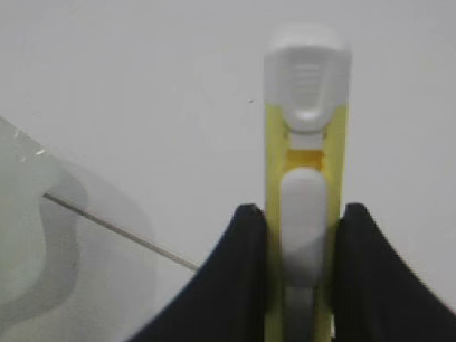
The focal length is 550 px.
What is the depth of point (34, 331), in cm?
26.7
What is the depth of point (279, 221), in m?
0.101
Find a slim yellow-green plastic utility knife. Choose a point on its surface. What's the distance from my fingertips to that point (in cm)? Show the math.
Where the fingertips would meet: at (297, 220), depth ≈ 12.1 cm
Slim yellow-green plastic utility knife: at (306, 64), depth ≈ 8.9 cm
Forward = object depth - fingertip depth = 8.9 - 12.1 = -3.2 cm
Right of the fingertips ≈ 0.2 cm
Down from the fingertips ≈ -3.2 cm
Total distance = sqrt(forward^2 + right^2 + down^2) = sqrt((-3.2)^2 + 0.2^2 + (-3.2)^2) = 4.5 cm
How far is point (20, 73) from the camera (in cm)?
46.8
